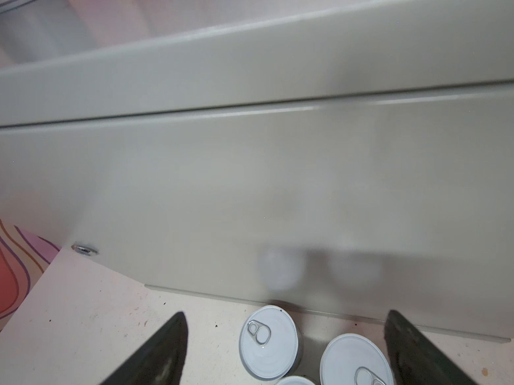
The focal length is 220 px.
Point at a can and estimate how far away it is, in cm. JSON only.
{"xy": [270, 340], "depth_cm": 27.4}
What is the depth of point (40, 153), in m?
0.111
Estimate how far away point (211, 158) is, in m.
0.093
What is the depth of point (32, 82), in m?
0.076
